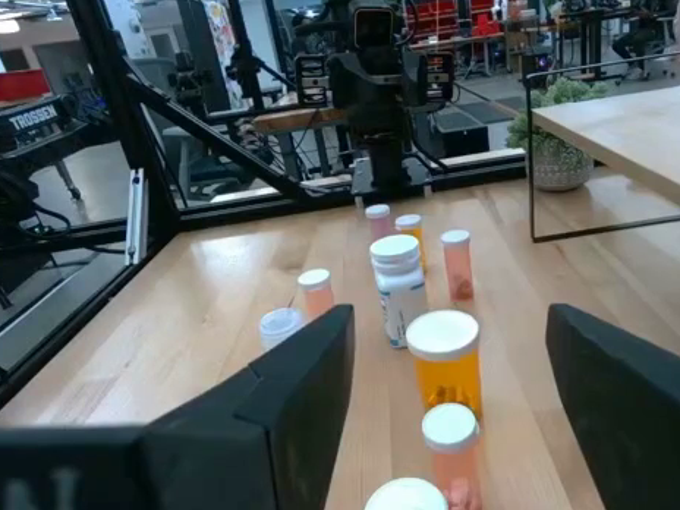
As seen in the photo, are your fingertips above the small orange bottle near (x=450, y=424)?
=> Yes.
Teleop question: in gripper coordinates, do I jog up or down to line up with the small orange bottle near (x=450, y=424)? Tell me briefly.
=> It's down.
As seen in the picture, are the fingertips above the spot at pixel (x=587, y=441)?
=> Yes.
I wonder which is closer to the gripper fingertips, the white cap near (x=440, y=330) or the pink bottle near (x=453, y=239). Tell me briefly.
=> It's the white cap that's closer.
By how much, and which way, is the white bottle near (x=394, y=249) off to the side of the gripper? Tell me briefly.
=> Around 2.3 cm to the left.
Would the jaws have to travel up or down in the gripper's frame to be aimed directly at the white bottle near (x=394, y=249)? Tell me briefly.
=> Move the gripper down.
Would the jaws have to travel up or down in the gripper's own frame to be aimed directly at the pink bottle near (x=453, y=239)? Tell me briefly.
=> Move the gripper down.
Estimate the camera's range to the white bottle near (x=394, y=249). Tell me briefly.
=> 36.9 cm from the camera.
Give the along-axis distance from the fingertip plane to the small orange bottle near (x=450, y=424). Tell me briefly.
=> It's 8.8 cm.
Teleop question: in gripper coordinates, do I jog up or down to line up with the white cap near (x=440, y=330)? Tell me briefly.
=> You'd move down.
